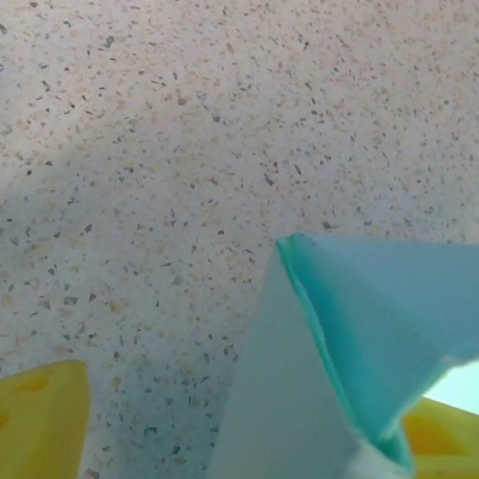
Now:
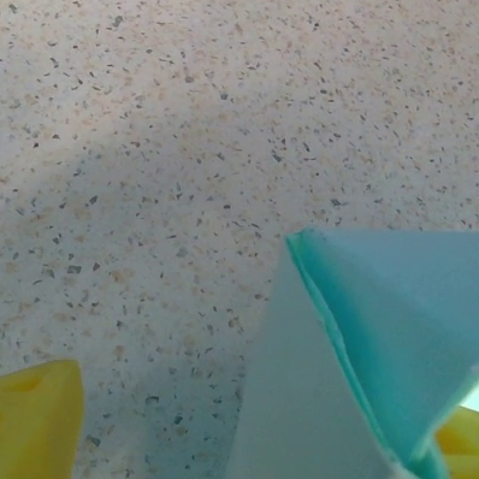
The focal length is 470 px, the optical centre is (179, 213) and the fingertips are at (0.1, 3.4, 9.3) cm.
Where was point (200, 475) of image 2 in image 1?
out of view
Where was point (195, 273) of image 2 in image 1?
[190, 301]
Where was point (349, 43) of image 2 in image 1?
[339, 63]
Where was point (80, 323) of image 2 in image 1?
[77, 355]
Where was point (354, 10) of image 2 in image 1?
[343, 28]
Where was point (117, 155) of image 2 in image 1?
[111, 182]
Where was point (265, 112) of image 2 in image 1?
[257, 135]
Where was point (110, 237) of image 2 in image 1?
[105, 267]
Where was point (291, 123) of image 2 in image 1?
[283, 145]
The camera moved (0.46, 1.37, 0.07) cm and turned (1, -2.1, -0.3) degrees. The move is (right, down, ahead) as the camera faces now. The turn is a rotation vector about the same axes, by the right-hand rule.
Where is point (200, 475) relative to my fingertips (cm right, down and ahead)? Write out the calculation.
In image 1: out of view, so can't triangulate
Estimated depth ≈ 14.8 cm
Right of the camera = (x - centre x) * depth / focal length = (200 - 179) * 14.8 / 470 = 0.7 cm
Down from the camera = (y - centre y) * depth / focal length = (475 - 213) * 14.8 / 470 = 8.3 cm
Offset = (right, down, depth) - fingertips = (0.7, 8.3, 14.8) - (0.1, 3.4, 9.3) = (0.6, 4.9, 5.5) cm
Would the fingertips close on that exact spot? no
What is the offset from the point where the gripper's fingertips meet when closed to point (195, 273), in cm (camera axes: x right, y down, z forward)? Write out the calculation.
In image 1: (190, 301)
Lens distortion: small
Without the rotation = (190, 301) rotated by (-1, 2.1, 0.3) degrees = (207, 310)
Shift in y = 310 - 273 = 37 px
Pixels from centre = 310 - 213 = 97 px
Depth = (focal length * move down - pixels from centre * move ahead) / shift = (470 * 1.37 - 97 * 0.07) / 37 = (643.9 - 6.79) / 37 = 637.11 / 37 = 17.2 cm
Right of the camera = (x - centre x) * depth / focal length = (195 - 179) * 17.2 / 470 = 0.6 cm
Down from the camera = (y - centre y) * depth / focal length = (273 - 213) * 17.2 / 470 = 2.2 cm
Offset = (right, down, depth) - fingertips = (0.6, 2.2, 17.2) - (0.1, 3.4, 9.3) = (0.5, -1.2, 7.9) cm
Would the fingertips close on that exact spot? no
